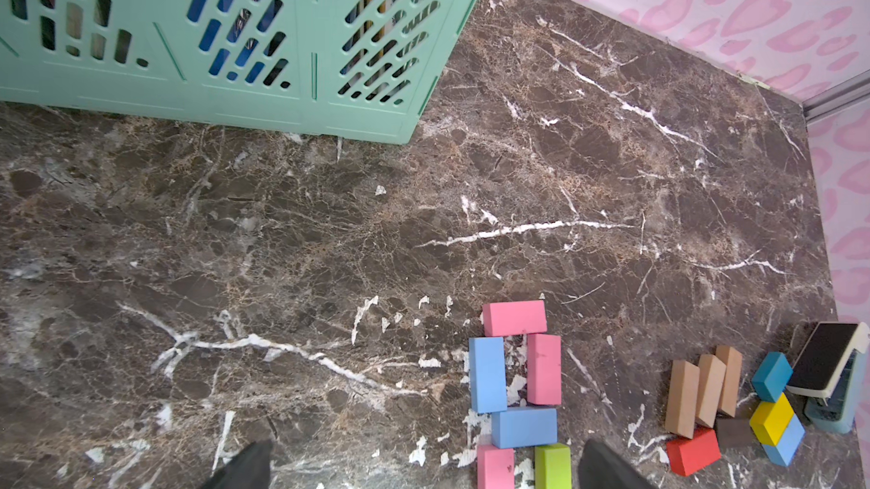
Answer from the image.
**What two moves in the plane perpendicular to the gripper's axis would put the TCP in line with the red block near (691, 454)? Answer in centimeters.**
28.4 centimeters right, 22.6 centimeters down

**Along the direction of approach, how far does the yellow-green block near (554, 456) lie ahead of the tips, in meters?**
0.128 meters

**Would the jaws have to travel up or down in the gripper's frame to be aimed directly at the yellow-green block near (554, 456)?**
down

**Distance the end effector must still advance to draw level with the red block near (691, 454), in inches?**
6.5 inches

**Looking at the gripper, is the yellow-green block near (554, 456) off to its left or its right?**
right

